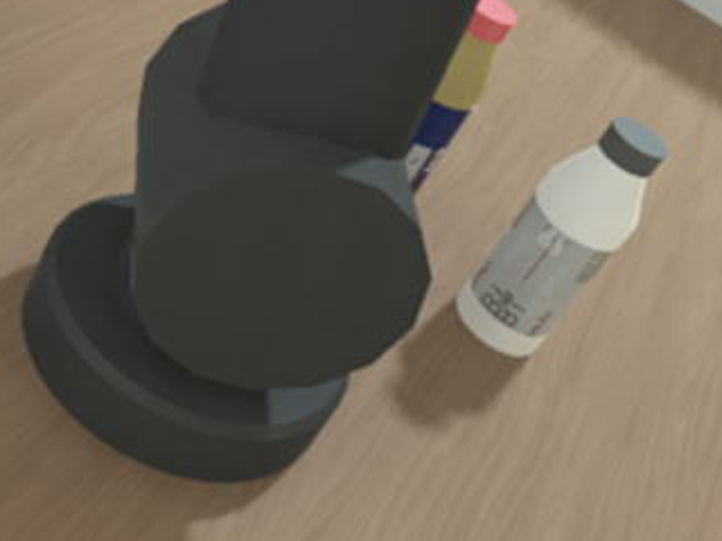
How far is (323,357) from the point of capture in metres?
0.47

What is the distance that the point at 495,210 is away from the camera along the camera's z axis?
2.553ft

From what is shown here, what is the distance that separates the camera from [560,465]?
624 millimetres

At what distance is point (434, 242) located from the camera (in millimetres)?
718

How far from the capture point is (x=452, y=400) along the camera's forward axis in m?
0.62

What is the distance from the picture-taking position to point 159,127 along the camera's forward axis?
46.6cm

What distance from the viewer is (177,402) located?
475 millimetres
